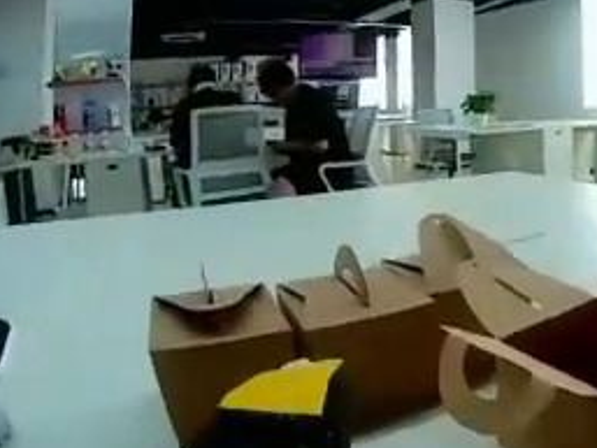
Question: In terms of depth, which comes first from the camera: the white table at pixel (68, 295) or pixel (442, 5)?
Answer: The white table at pixel (68, 295)

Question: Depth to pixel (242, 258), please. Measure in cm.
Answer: 75.9 centimeters

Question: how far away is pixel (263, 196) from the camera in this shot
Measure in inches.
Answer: 114.0 inches

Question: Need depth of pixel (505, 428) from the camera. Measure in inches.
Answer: 7.4 inches

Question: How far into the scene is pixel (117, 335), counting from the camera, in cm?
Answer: 50.5 centimeters

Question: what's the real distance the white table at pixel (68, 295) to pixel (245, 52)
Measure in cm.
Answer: 603.6 centimeters

